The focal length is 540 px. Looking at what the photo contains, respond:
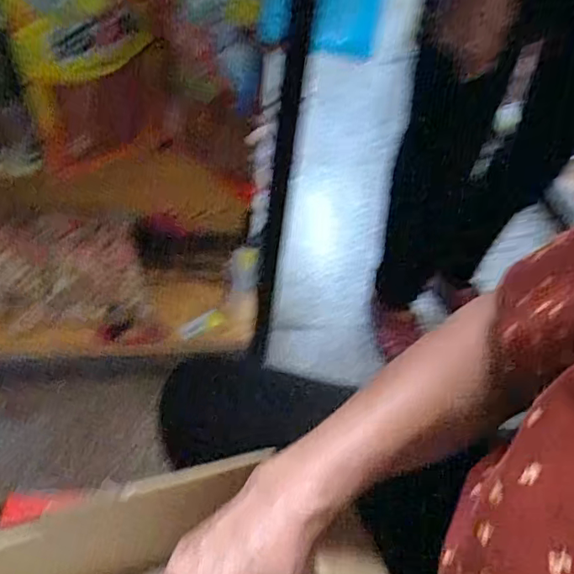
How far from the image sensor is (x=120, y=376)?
0.972 metres

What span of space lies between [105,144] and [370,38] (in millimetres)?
459

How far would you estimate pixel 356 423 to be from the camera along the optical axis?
35.4 centimetres

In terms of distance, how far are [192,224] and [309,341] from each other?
346mm

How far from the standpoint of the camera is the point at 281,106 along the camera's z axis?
93.6 centimetres

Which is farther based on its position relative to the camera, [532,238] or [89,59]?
[532,238]

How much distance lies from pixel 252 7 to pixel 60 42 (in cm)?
27.8

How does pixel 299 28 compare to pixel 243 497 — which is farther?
pixel 299 28

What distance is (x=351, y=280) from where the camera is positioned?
125.2 cm

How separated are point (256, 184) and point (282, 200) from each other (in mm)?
116

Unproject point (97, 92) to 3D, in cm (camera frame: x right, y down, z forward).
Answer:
(-28.4, -28.5, 81.3)

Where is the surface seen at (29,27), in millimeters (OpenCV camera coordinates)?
(-323, -321, 683)

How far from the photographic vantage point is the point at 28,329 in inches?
37.96

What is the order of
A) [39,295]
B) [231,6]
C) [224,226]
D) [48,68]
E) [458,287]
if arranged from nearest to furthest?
[231,6]
[48,68]
[39,295]
[224,226]
[458,287]

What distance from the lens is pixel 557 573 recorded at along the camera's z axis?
207 millimetres

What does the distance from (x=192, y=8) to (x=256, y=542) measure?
2.493 feet

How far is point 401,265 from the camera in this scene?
123.6cm

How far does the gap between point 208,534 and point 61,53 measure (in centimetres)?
67.7

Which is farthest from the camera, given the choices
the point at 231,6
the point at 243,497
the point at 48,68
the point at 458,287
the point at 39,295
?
the point at 458,287

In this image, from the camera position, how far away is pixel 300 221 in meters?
1.170

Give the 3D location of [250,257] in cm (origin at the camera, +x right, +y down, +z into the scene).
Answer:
(-7.9, -5.6, 113.8)

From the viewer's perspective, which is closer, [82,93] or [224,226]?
[82,93]

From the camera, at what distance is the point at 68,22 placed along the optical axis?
26.91 inches
